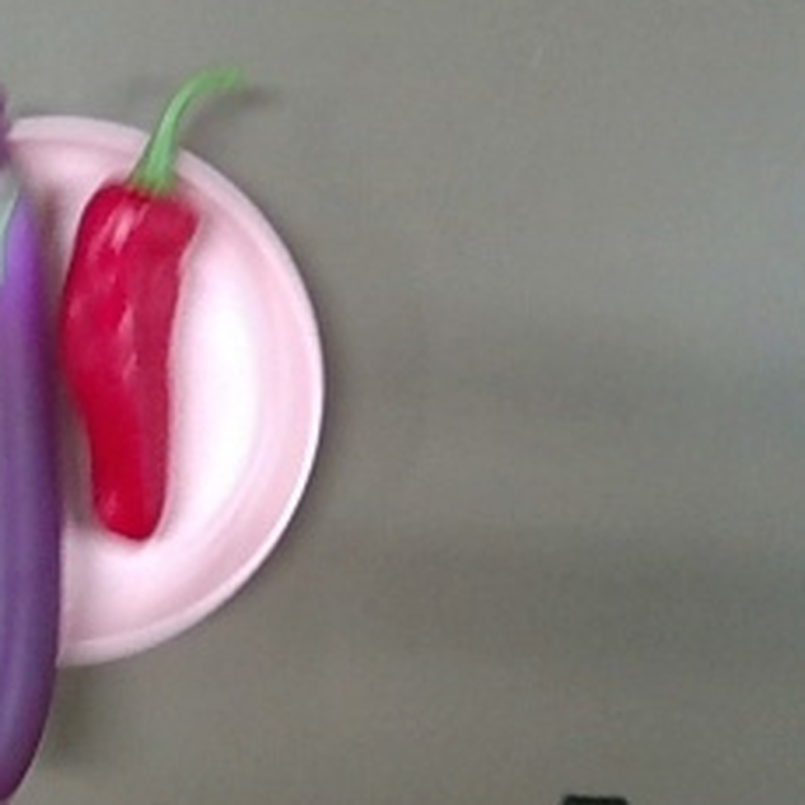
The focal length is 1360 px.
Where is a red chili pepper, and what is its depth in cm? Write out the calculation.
Location: (138, 225)
Endpoints: (94, 511), (164, 111)
Span in the image = √((164 − 94)² + (511 − 111)²) = 406 px
True span ≈ 14.9 cm
Depth = focal length × true span / span in the image = 1360 × 14.9 / 406 = 49.9 cm
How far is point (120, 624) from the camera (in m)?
0.518
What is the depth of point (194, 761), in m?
0.536
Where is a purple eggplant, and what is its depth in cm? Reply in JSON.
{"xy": [5, 610], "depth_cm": 47.0}
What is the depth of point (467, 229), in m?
0.526
